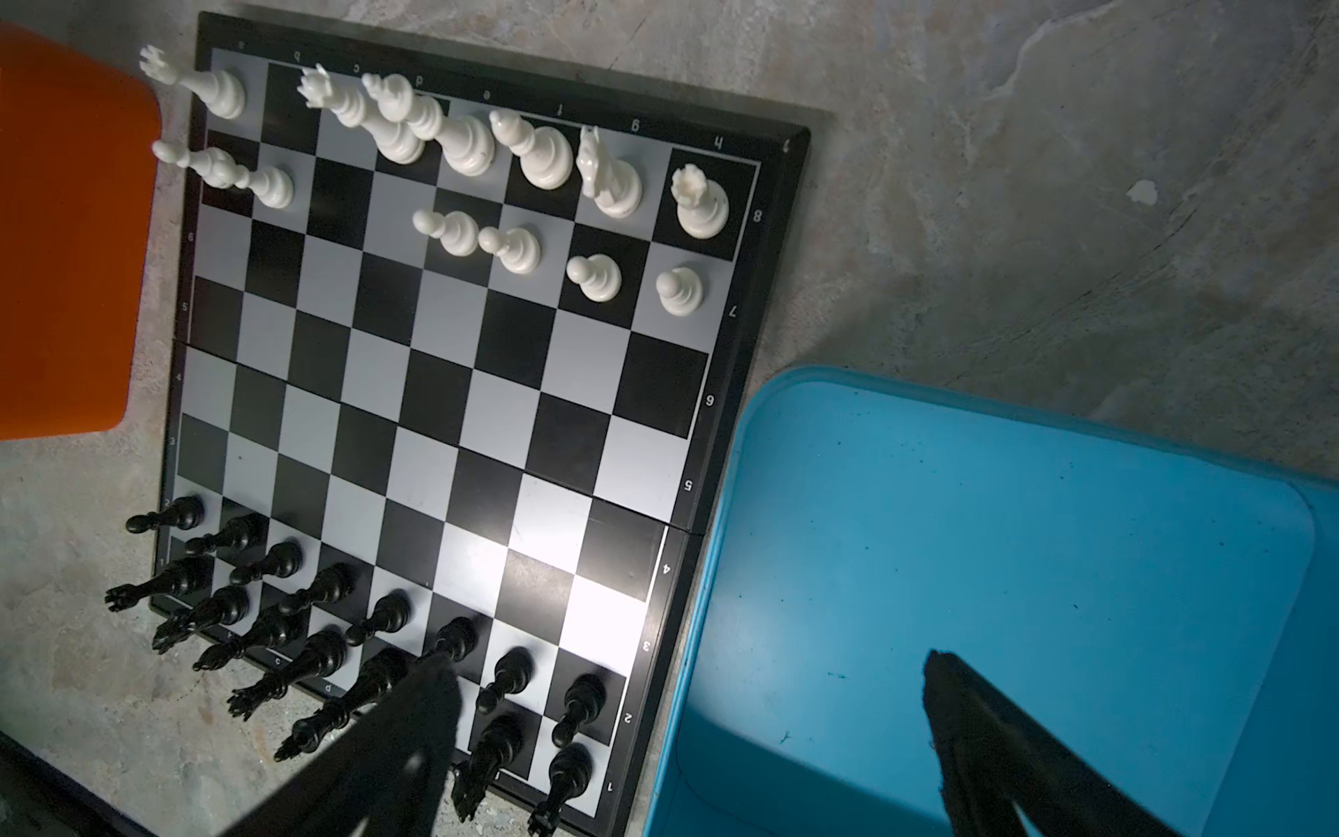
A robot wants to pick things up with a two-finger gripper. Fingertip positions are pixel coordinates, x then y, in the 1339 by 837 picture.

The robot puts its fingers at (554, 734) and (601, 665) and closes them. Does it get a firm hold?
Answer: Yes

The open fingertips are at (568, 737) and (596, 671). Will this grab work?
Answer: Yes

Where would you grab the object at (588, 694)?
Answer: [[554, 693], [609, 706]]

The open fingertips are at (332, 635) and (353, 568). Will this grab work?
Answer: No

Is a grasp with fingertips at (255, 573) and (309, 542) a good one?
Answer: Yes

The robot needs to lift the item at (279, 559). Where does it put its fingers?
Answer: [[272, 587], [292, 534]]

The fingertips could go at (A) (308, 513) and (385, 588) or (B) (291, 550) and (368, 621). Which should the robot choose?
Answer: B

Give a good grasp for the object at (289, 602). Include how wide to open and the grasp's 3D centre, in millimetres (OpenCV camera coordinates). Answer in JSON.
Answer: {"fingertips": [[314, 608], [343, 563]], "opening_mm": 29, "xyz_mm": [-166, 75, 215]}

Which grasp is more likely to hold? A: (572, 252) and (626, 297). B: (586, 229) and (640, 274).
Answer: A

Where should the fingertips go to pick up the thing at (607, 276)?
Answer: [[561, 269], [637, 289]]

